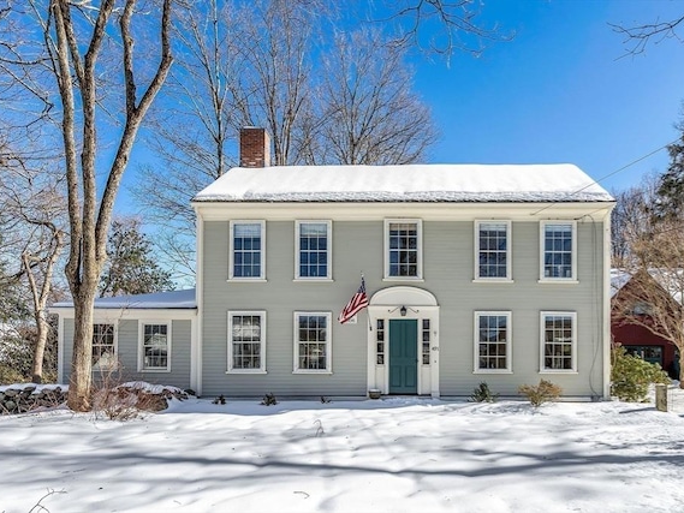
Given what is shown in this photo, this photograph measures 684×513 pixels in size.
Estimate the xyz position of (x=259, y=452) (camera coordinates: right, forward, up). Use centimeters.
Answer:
(-120, 717, -283)

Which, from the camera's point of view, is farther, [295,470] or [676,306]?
[676,306]

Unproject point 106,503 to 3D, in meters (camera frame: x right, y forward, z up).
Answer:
(-2.37, 5.02, -2.49)

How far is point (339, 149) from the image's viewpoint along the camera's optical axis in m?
25.5

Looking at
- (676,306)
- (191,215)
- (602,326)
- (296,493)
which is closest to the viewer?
(296,493)

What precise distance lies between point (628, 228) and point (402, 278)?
44.8ft

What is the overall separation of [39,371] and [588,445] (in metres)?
15.6

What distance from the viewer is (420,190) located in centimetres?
1319

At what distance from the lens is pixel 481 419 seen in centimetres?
1006

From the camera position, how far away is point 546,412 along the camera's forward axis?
1099 cm

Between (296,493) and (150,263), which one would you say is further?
(150,263)

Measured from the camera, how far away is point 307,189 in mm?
13509

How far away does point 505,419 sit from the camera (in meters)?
10.1

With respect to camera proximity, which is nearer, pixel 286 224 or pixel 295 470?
pixel 295 470

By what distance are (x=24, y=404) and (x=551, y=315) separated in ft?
41.7

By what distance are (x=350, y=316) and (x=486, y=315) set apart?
3.63m

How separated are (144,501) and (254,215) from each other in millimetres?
8789

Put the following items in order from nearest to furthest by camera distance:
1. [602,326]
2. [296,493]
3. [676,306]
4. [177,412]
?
1. [296,493]
2. [177,412]
3. [602,326]
4. [676,306]

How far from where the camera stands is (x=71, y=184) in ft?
34.9

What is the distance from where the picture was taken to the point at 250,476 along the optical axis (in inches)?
236

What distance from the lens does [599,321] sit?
41.6 feet

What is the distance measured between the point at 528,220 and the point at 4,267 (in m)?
16.0

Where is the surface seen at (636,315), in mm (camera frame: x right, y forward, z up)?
(12019, 19997, -2402)
